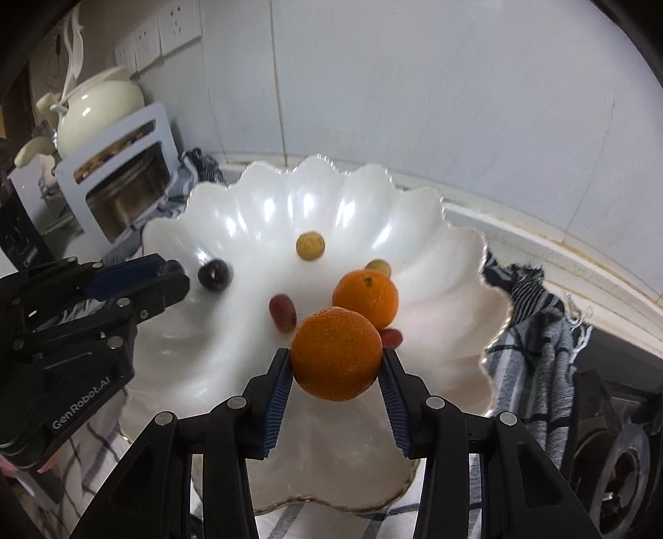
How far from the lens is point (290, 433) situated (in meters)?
0.14

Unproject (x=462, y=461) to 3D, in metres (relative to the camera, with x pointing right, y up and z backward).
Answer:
(0.033, -0.045, -0.048)

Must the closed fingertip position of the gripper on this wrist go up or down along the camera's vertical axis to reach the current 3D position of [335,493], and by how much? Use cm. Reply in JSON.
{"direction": "down", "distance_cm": 5.0}

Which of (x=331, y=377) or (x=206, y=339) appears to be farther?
(x=206, y=339)

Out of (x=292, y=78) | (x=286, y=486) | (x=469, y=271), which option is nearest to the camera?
(x=286, y=486)

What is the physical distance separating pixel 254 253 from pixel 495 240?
0.25 m

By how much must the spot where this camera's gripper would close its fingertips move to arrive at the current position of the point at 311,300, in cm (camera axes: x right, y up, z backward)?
(-2.0, 2.4, -7.9)

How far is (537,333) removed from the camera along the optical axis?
158 mm

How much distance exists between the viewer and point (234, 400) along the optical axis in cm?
7.6

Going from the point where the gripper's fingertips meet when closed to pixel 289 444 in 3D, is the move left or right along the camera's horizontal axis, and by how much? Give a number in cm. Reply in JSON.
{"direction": "left", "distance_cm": 2.8}

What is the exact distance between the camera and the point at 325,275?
0.735 ft

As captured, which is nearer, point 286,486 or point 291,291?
point 286,486

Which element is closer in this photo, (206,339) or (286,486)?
(286,486)

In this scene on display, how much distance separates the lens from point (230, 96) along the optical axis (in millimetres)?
231

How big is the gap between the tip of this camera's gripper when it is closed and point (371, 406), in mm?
50

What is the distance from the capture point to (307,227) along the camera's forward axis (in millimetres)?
249

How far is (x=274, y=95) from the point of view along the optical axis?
0.719ft

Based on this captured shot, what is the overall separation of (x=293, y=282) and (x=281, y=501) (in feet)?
0.56

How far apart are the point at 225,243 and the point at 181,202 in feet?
0.45

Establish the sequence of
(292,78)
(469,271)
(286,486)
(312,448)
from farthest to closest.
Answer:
(292,78), (469,271), (312,448), (286,486)

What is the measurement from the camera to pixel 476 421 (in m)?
0.07

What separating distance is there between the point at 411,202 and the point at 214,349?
20.8cm

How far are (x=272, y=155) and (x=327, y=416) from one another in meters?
0.29

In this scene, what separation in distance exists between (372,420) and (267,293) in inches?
5.25

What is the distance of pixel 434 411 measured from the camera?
69 millimetres

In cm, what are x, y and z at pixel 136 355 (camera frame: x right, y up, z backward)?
(-13.6, -4.8, -13.0)

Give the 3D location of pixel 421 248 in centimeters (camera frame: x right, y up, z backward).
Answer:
(7.4, 3.2, -21.1)
